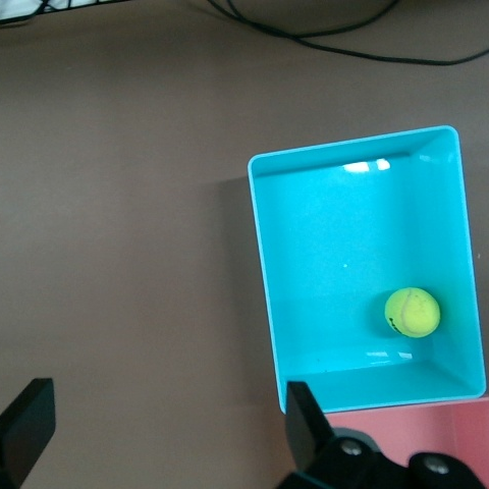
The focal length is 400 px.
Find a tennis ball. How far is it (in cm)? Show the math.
Location: (412, 308)
Edge pixels: (412, 287), (412, 336)
Span in the image = 336 − 287 = 49 px
Physical span ≈ 6.3 cm
Depth = focal length × physical span ÷ span in the image = 400 × 6.3 ÷ 49 = 51.4 cm
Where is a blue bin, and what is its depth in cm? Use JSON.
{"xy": [362, 218], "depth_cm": 55.9}
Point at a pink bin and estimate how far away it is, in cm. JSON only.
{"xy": [466, 430], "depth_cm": 53.4}
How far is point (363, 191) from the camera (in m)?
0.557
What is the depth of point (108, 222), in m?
0.589
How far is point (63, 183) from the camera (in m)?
0.592
